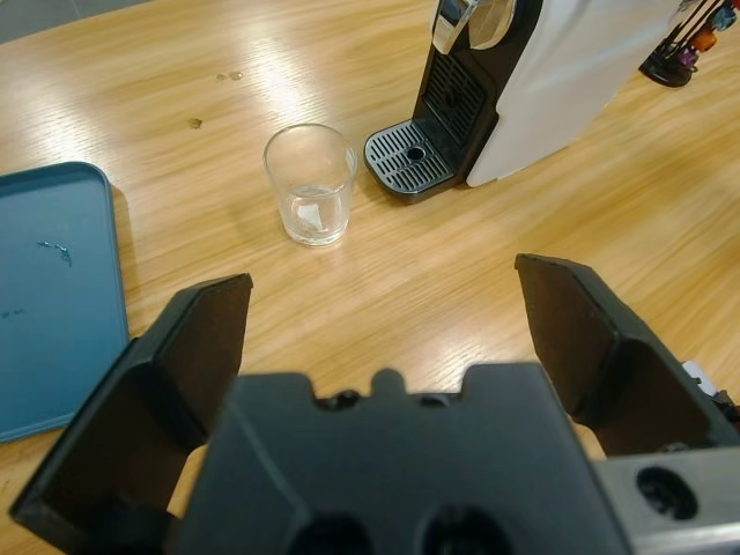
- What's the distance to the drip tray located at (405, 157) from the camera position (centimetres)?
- 35.8 centimetres
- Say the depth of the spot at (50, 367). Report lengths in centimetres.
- 26.6 centimetres
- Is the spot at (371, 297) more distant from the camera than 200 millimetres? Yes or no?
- yes
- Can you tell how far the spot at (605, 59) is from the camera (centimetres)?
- 28.9 centimetres
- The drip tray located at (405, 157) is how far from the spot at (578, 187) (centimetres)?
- 22.0 centimetres
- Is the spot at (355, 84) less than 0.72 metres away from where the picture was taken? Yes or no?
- yes
